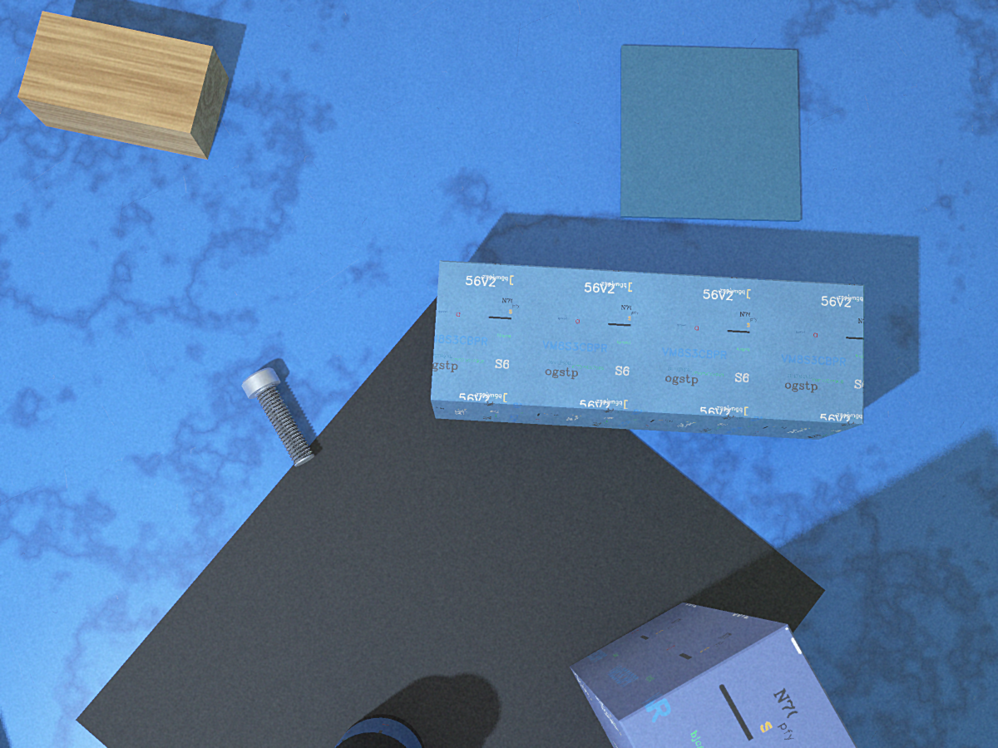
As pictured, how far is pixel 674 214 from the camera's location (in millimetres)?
643

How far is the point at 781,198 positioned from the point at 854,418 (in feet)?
0.49

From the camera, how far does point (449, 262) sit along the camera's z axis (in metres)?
0.56

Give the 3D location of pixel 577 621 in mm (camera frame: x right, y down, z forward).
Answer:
(41, 128, 610)

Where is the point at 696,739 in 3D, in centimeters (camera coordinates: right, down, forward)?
(6.7, 12.4, 40.1)

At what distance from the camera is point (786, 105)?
2.146ft

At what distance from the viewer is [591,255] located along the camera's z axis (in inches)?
25.27

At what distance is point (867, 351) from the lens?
2.090 feet

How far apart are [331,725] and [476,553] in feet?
0.37

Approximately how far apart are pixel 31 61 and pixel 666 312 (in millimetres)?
350

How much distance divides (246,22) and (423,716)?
1.272 ft

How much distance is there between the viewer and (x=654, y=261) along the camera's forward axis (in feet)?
2.11

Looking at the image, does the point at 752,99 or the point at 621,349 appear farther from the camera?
the point at 752,99

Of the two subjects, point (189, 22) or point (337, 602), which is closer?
point (337, 602)

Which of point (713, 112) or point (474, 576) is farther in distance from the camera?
point (713, 112)

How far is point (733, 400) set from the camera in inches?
21.77

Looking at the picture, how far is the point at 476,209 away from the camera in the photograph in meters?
0.64
